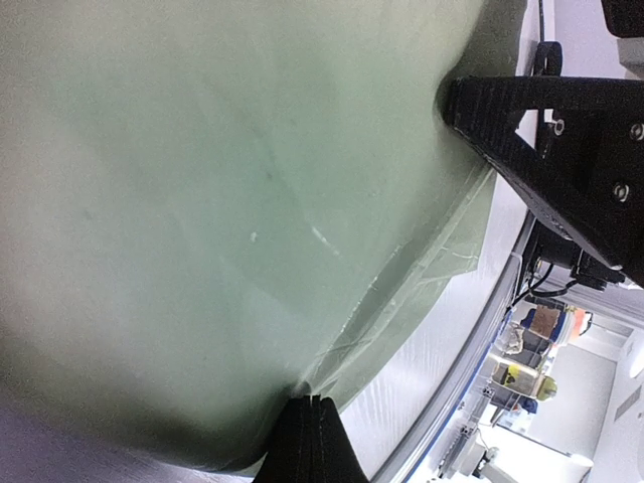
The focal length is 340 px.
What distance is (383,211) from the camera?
9.5cm

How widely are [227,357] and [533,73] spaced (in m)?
0.333

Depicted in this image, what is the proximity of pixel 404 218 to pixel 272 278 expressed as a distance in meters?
0.052

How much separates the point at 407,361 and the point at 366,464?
0.084 m

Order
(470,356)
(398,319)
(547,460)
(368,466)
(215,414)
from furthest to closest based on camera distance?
(547,460) → (470,356) → (368,466) → (398,319) → (215,414)

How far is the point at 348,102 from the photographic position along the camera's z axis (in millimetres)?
71

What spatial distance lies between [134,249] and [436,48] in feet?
0.320

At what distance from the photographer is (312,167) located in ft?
0.229

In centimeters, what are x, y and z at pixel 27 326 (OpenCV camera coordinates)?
(-4.1, 1.3, 3.6)

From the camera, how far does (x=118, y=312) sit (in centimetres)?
4.8

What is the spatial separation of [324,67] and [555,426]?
16.396 ft

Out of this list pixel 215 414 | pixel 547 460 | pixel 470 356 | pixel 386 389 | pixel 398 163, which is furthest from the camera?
pixel 547 460

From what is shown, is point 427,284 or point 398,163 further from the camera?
point 427,284

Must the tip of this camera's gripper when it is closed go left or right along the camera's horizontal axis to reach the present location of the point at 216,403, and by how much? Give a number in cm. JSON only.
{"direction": "left", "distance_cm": 2.2}

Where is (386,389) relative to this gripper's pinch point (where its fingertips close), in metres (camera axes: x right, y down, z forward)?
(0.036, 0.024, 0.061)

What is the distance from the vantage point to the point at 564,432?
3.014m

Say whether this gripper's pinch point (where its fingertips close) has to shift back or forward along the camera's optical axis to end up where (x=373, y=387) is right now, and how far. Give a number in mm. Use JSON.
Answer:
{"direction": "forward", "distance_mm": 46}

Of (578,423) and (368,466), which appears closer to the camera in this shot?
(368,466)

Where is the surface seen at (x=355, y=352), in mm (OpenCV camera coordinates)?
(14, 40, 111)

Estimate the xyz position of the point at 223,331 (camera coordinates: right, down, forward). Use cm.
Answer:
(-1.8, 1.9, 6.6)

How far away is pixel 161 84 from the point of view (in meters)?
0.042

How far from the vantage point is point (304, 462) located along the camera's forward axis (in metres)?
0.061

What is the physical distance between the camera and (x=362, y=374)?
0.406 feet

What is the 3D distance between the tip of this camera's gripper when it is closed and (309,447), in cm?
2.7

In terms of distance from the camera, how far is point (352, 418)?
5.29 inches

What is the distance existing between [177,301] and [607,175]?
0.130 metres
